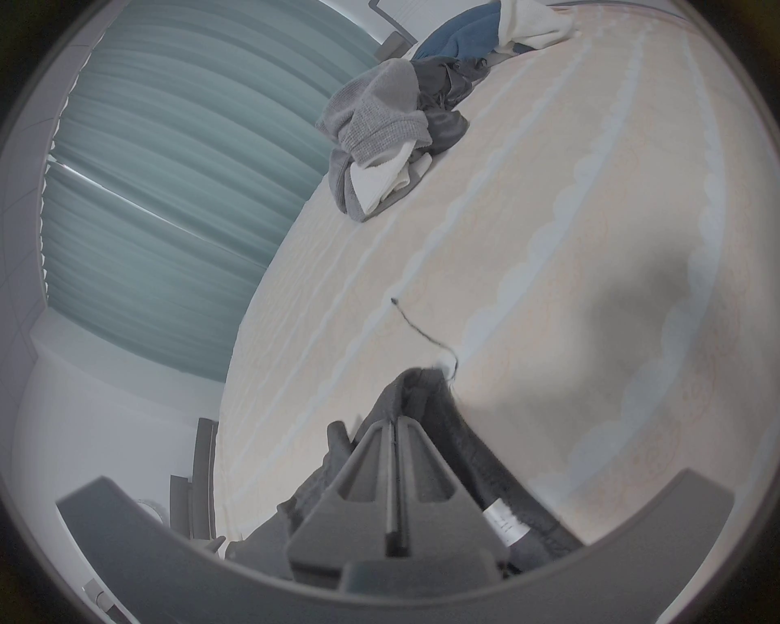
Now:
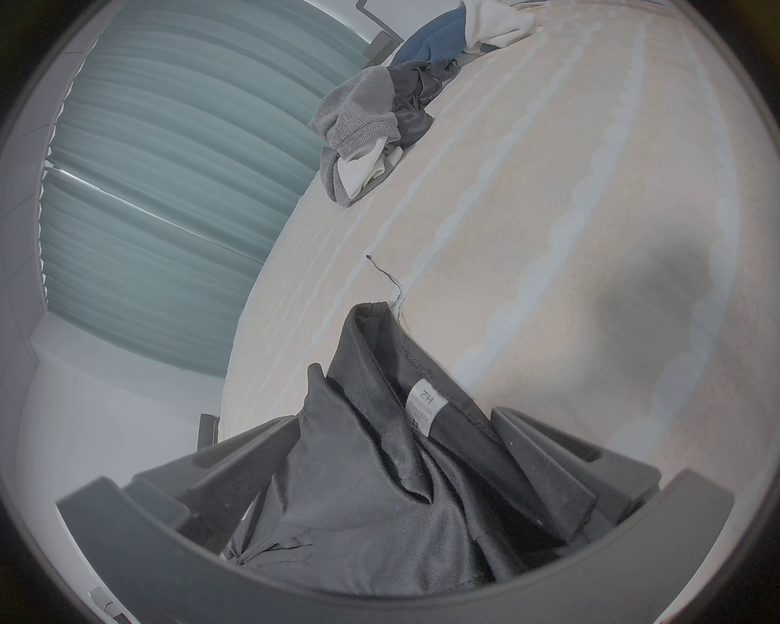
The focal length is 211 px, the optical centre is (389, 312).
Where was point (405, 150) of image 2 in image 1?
[435, 158]
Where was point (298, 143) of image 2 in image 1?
[305, 145]
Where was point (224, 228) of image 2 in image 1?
[226, 231]
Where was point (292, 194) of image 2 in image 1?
[297, 198]
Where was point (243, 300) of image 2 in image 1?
[245, 304]
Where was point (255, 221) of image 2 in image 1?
[258, 224]
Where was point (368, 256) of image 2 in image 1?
[393, 300]
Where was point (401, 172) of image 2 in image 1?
[433, 185]
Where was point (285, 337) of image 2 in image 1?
[286, 372]
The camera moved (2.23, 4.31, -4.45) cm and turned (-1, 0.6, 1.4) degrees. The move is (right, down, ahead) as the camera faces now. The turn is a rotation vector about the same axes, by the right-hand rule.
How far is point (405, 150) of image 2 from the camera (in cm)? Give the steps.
Match in image 1: (435, 158)
Lens distortion: too large to triangulate
Estimated depth ≈ 24.6 cm
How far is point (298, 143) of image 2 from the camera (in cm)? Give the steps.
Match in image 1: (305, 145)
Lens distortion: too large to triangulate
Estimated depth ≈ 105.2 cm
